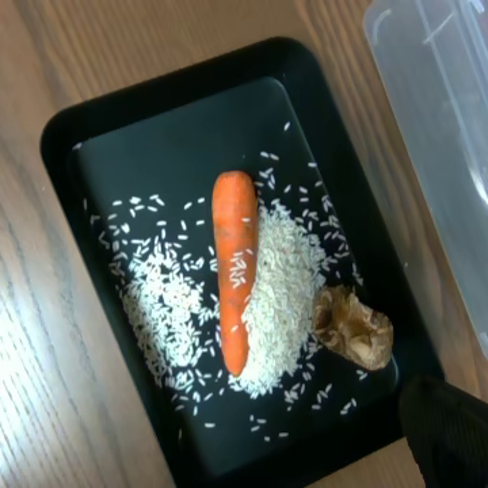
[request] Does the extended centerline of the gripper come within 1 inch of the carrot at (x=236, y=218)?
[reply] No.
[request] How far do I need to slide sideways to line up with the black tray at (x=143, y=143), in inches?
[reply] 1.5 inches left.
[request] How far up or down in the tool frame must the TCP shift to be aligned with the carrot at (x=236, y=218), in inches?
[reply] 1.6 inches down.
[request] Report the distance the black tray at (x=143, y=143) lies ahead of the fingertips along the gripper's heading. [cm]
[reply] 23.7 centimeters.
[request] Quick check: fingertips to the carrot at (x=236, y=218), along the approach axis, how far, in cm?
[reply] 19.7 centimeters.
